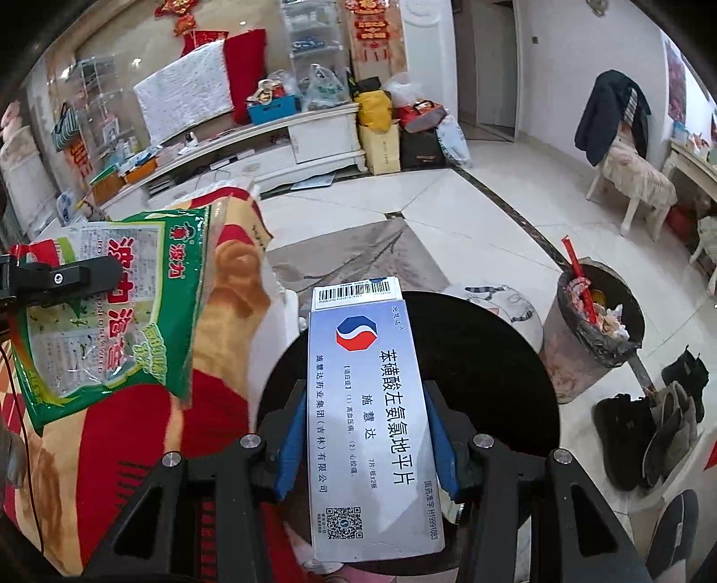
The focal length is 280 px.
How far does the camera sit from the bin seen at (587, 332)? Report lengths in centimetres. 38.2 cm
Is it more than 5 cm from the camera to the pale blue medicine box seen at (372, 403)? yes
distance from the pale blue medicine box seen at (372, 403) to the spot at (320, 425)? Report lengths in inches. 0.8 in
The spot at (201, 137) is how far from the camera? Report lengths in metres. 1.432 m
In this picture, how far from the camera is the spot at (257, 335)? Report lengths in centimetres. 26.8 cm
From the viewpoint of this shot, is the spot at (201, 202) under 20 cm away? no
